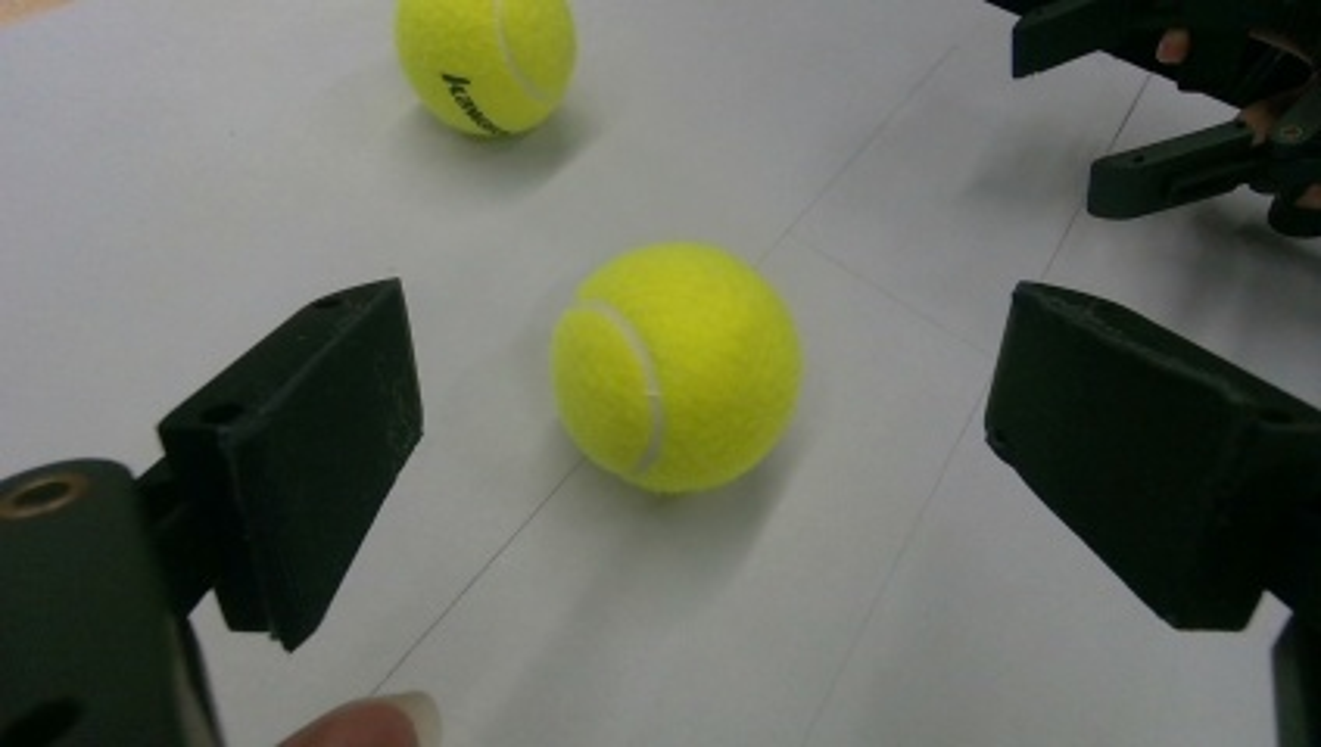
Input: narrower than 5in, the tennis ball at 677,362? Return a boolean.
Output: true
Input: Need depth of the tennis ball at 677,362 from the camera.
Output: approx. 15cm
